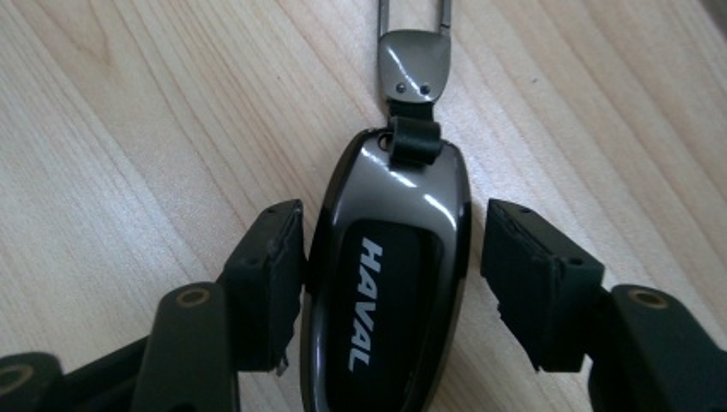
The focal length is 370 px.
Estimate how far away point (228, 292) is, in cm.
6.5
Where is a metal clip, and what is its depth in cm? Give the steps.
Pixel: (415, 50)
Opposite edges: (378, 51), (450, 51)
Size in pixels = 450 - 378 = 72 px
Actual size: about 2.0 cm
Distance = focal length * actual size / size in pixels = 370 * 2.0 / 72 = 10.3 cm
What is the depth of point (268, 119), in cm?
11.4
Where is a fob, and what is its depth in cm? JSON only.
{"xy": [390, 251], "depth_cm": 9.3}
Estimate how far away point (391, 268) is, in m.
0.094
